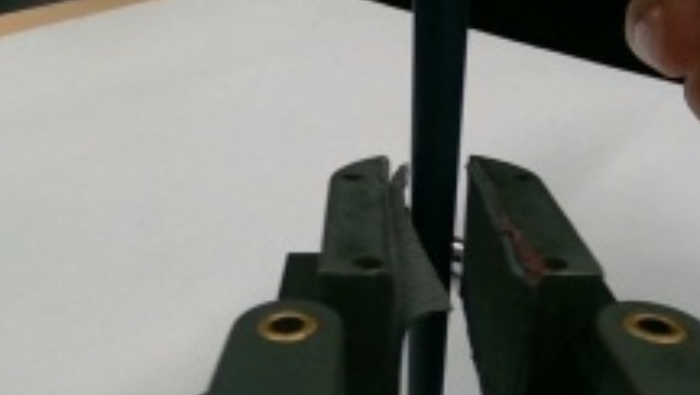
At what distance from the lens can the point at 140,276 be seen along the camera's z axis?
249 millimetres

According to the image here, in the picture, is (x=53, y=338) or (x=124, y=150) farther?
(x=124, y=150)

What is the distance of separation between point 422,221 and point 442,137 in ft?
0.042

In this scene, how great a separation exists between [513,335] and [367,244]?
0.063 ft

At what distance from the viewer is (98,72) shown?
40.0cm

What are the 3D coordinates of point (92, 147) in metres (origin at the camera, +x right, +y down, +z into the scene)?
(-0.119, -0.023, 0.324)

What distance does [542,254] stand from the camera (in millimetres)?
77

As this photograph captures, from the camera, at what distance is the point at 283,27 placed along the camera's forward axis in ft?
1.604

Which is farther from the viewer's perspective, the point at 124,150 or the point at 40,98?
the point at 40,98

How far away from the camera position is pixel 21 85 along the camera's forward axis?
14.77 inches

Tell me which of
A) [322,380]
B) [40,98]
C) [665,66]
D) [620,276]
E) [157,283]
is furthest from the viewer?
[40,98]

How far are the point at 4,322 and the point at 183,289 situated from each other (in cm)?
5.6

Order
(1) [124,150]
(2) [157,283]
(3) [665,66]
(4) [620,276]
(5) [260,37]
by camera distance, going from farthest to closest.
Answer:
(5) [260,37]
(1) [124,150]
(4) [620,276]
(2) [157,283]
(3) [665,66]

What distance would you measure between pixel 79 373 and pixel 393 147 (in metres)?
0.187

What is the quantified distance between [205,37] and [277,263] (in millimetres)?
248

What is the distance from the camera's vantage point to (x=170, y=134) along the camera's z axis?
1.123 feet

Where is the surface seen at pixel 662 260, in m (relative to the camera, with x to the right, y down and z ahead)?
(0.126, 0.025, 0.281)

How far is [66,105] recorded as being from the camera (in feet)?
1.186

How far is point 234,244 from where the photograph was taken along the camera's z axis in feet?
0.883

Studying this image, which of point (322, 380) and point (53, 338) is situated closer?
point (322, 380)

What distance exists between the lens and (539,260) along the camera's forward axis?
7.6cm

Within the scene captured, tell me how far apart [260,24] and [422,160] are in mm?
420

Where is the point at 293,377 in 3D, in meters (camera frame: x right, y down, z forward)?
(-0.005, 0.016, 0.062)
